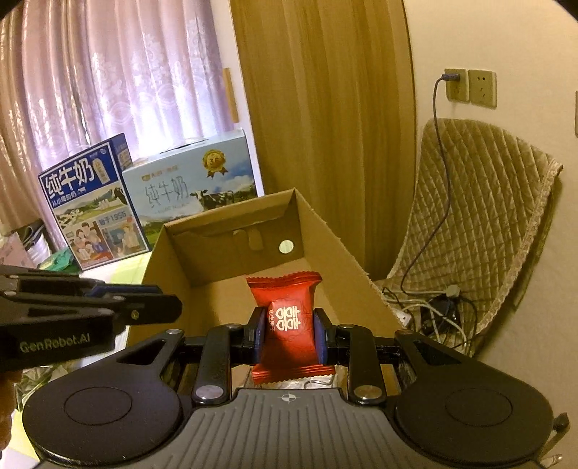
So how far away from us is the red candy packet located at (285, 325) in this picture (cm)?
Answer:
12 cm
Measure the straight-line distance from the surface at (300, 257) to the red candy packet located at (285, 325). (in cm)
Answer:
34 cm
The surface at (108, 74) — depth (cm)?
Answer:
98 cm
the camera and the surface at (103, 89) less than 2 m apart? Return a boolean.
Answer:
true
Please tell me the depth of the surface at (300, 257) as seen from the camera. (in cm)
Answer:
46 cm
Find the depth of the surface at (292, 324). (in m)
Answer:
0.12 m
